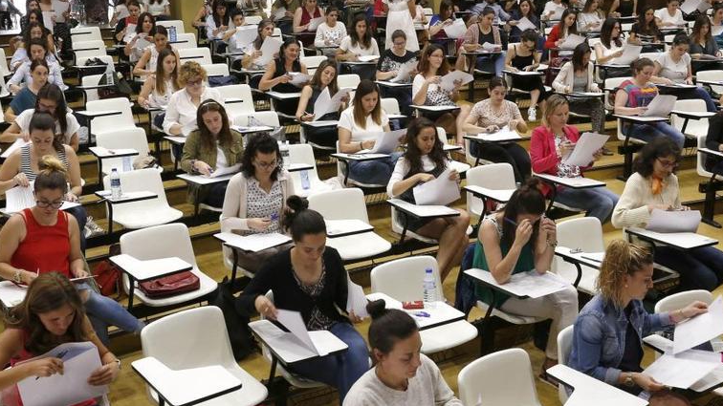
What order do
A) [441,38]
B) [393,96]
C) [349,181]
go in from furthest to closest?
[441,38], [393,96], [349,181]

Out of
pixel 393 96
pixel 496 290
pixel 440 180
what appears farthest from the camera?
pixel 393 96

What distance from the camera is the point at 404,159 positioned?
5685 millimetres

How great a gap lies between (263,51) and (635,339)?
5.81 meters

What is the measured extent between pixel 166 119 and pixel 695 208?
4172 mm

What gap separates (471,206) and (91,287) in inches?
108

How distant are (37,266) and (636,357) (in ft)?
9.09

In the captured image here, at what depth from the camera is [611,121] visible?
31.4 ft

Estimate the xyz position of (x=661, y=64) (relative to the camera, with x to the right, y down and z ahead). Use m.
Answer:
(3.00, -1.39, 9.16)

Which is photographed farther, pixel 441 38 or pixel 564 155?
pixel 441 38

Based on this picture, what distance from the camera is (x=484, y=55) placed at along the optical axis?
10.2 m

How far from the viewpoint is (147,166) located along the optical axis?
6375 mm

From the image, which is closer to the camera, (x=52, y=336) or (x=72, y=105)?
(x=52, y=336)

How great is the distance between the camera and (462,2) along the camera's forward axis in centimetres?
1366

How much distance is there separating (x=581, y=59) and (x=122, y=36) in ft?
17.8

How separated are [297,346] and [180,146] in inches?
136

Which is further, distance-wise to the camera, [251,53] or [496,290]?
[251,53]

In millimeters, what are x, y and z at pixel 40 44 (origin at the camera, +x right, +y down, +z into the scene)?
(-2869, -1420, 8156)

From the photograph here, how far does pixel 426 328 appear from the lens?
153 inches

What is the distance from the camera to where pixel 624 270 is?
3.74 m

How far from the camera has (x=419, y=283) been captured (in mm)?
4573

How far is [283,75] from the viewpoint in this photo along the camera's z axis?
8.22 metres

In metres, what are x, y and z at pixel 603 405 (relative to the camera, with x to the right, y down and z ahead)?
(0.89, 0.74, 3.37)
